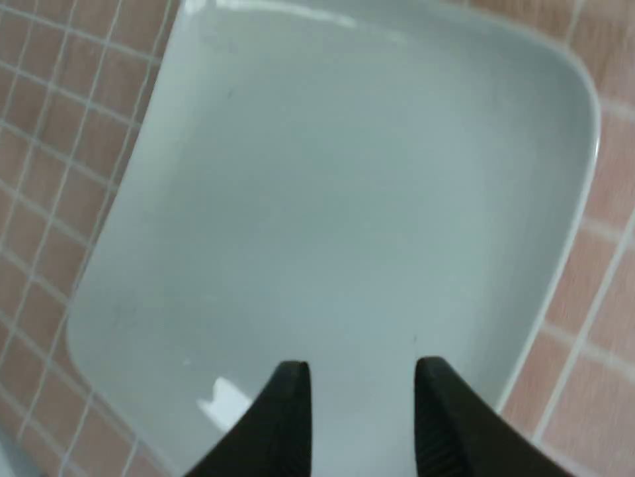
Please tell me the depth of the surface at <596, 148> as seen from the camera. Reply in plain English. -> It's 9.0 inches away.
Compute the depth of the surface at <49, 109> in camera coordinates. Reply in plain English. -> Depth: 18.1 inches.
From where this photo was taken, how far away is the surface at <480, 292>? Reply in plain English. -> Estimated at 9.7 inches.
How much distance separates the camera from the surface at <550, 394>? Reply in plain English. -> I'd estimate 9.1 inches.
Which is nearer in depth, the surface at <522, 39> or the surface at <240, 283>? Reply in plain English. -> I'd say the surface at <522, 39>.
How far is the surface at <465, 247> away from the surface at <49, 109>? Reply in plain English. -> Just about 13.7 inches.
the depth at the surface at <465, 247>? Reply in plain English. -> Its depth is about 9.9 inches.
